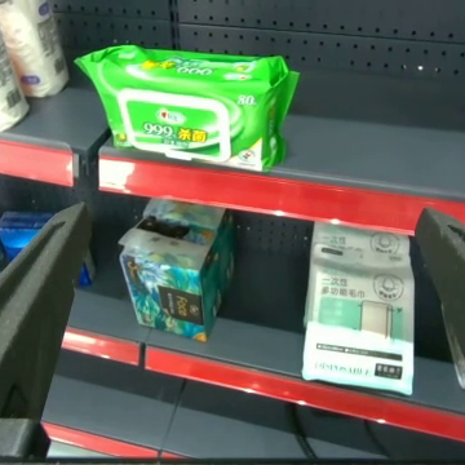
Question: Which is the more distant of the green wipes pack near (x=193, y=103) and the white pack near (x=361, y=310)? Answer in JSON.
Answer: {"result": "white pack"}

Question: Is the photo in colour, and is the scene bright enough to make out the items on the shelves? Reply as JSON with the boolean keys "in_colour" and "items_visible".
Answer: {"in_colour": true, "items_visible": true}

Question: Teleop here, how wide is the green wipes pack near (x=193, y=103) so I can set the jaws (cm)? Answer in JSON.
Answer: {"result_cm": 10.7}

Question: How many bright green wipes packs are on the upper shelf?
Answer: One

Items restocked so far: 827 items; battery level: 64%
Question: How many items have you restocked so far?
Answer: 827 items

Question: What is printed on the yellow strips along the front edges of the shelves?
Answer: The strips are red, not yellow, and look blank.

